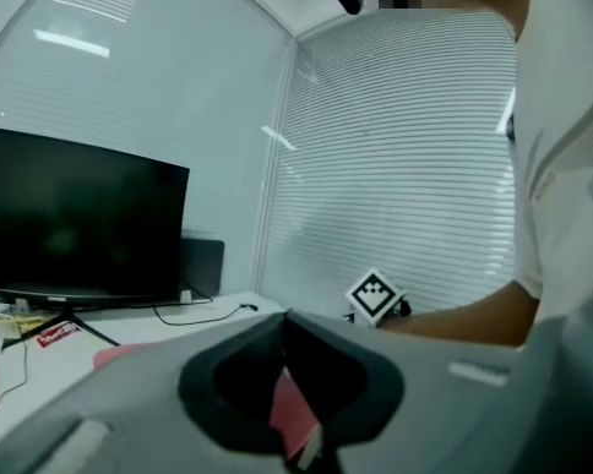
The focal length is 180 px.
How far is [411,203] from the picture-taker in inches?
23.74

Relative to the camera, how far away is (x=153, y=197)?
0.390 m

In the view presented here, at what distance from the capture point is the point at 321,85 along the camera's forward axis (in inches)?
32.37

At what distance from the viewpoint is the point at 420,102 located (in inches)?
22.09

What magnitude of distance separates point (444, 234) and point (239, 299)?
86.9cm

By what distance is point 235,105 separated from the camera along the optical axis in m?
0.726

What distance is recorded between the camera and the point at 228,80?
0.665 metres

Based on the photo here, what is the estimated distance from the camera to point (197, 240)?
2.127 ft

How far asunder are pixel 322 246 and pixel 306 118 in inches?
26.62

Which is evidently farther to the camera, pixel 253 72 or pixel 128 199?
pixel 253 72

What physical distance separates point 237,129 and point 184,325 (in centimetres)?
85.3

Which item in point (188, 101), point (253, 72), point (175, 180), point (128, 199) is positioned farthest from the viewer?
point (253, 72)

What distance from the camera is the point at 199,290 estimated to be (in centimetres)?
67.9

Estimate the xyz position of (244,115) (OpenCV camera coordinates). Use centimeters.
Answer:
(-24.5, -59.8, 77.4)

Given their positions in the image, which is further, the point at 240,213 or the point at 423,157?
the point at 240,213

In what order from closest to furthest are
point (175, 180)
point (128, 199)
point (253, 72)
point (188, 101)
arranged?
point (128, 199), point (175, 180), point (188, 101), point (253, 72)

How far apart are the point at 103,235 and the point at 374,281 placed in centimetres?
59.0

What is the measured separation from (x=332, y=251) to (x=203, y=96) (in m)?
0.865

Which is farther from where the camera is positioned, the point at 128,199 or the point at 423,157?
the point at 423,157

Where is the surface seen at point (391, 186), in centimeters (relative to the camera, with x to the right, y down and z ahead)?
(35.5, -18.1, 64.2)

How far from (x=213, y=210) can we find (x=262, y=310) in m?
0.492

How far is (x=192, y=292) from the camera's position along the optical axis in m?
0.660

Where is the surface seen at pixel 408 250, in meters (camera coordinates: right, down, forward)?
(0.387, 0.050, 0.601)
